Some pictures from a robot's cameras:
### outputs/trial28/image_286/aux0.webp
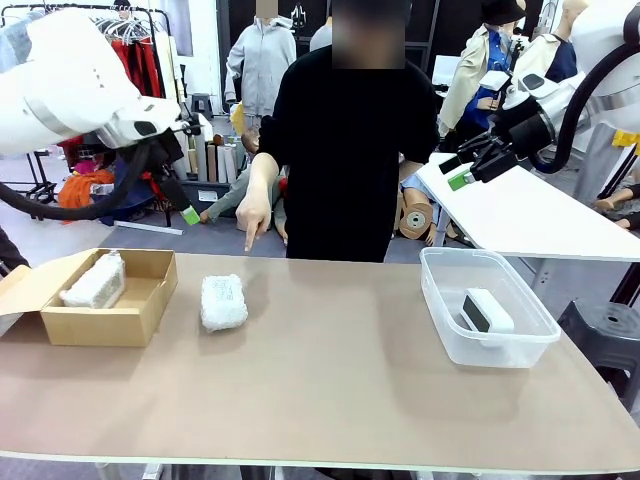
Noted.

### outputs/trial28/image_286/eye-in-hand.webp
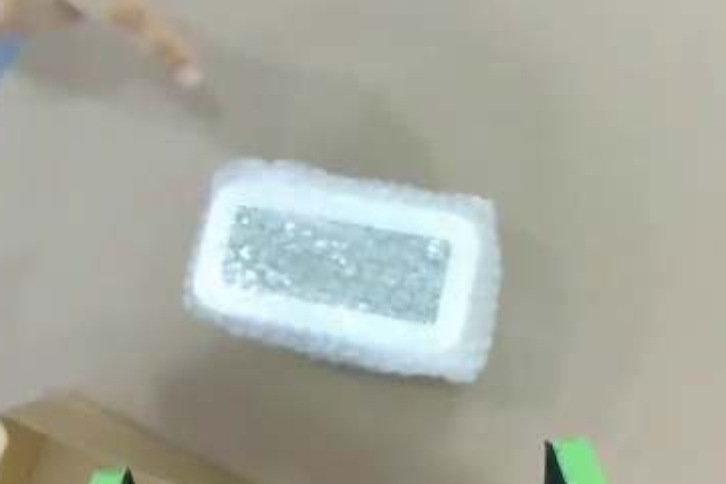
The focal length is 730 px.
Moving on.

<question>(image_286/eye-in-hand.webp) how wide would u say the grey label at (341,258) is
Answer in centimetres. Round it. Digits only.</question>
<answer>4</answer>
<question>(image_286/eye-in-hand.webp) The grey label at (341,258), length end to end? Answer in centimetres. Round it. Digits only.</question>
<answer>11</answer>
